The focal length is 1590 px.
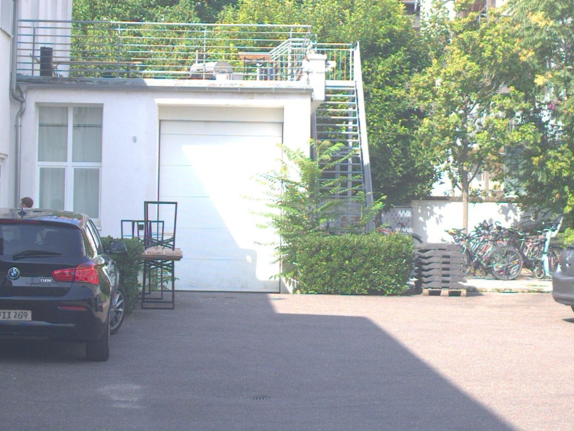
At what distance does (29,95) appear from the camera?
100ft

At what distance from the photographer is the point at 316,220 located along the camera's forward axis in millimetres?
30085

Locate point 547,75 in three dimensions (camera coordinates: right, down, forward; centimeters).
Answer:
(618, -330, 3769)

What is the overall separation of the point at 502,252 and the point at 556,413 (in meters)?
21.5

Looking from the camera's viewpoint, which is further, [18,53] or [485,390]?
[18,53]

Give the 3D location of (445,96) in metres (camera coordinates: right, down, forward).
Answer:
(3.76, -2.82, 37.89)

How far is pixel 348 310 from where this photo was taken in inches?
912

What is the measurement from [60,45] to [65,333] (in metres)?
22.5

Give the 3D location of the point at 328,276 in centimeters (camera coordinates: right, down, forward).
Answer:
(75, 110, 2881)

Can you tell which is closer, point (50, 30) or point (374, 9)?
point (50, 30)

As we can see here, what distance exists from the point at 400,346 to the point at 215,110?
47.5ft

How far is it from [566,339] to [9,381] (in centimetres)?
776

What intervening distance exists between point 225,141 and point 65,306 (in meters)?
17.0

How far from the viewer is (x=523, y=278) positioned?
32334 millimetres

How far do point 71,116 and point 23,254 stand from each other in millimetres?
16934

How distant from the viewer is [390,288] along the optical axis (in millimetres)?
29028

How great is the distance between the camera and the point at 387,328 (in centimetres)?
2001

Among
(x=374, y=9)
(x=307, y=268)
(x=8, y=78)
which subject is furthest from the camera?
(x=374, y=9)

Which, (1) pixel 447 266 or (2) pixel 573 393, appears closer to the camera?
(2) pixel 573 393

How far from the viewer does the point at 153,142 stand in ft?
101

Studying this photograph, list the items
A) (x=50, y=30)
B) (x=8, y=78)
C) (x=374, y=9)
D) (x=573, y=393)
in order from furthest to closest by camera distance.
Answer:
(x=374, y=9) → (x=50, y=30) → (x=8, y=78) → (x=573, y=393)

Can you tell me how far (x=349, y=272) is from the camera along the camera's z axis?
2873 cm

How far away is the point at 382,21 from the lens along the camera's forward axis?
4218cm
